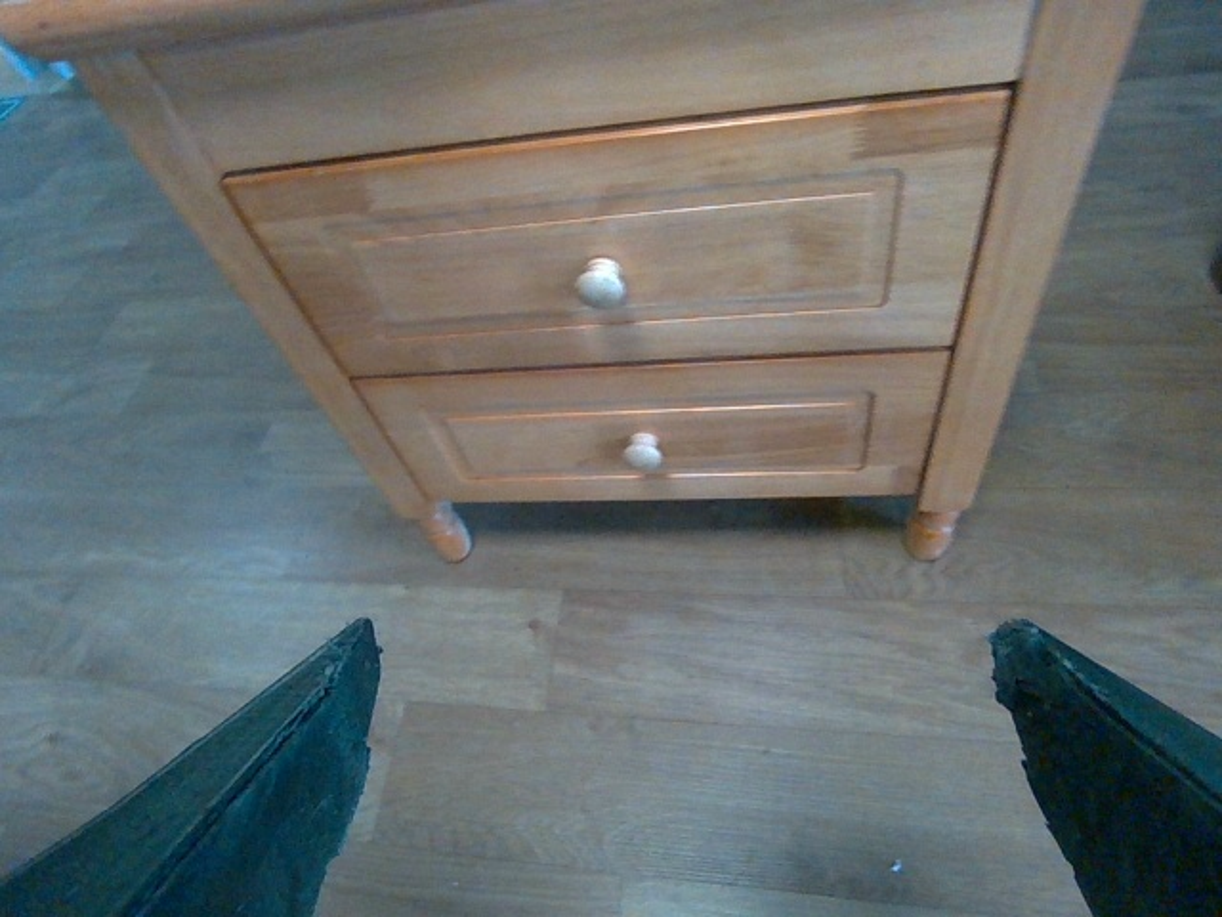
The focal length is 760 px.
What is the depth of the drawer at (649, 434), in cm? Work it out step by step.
Physical size ≈ 36.6 cm
Endpoints: (396, 445), (930, 422)
Apparent size = √((930 - 396)² + (445 - 422)²) = 534 px
Distance from the camera = focal length × physical size / apparent size = 760 × 36.6 / 534 = 52.1 cm
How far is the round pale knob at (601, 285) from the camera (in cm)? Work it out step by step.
Physical size ≈ 2.4 cm
Endpoints: (601, 258), (601, 306)
Apparent size = 306 - 258 = 48 px
Distance from the camera = focal length × physical size / apparent size = 760 × 2.4 / 48 = 38.0 cm
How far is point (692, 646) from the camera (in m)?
0.622
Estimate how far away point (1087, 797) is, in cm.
8.3
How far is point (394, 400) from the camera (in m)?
0.511
